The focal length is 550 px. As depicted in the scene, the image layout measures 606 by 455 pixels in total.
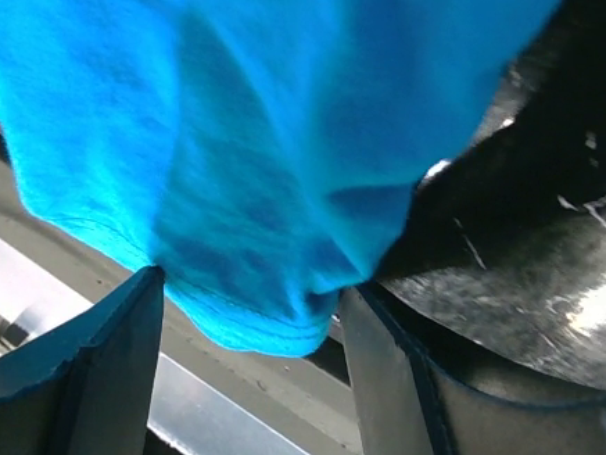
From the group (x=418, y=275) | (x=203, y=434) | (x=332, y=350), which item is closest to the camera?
(x=418, y=275)

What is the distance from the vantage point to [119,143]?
0.354ft

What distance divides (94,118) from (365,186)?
55 mm

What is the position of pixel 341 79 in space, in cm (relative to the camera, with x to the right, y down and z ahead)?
(0.5, -2.1, 7.8)

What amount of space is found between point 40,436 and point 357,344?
81 mm

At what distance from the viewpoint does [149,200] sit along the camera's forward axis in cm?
11.9

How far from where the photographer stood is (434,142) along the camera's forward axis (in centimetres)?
8.4

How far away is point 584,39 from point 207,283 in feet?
0.31

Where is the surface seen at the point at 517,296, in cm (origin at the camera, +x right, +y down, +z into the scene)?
(4.6, 1.5, 12.2)

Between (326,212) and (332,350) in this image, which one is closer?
(326,212)

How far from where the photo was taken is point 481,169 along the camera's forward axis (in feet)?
0.33

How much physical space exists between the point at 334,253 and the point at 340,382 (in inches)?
4.56

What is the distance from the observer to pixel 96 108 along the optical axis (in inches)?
4.02

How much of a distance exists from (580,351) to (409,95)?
80 mm

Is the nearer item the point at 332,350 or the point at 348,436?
the point at 332,350

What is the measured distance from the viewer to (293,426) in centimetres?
28.6

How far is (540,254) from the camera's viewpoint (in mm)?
109

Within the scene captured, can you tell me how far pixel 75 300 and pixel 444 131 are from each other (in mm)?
338

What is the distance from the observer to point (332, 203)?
97 mm

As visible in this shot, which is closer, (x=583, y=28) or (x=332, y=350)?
(x=583, y=28)

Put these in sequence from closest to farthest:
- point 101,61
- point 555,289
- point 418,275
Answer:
point 101,61 → point 555,289 → point 418,275

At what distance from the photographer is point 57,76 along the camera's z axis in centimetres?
9.7

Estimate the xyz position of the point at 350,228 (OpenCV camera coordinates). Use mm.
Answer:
(9, 0, 102)
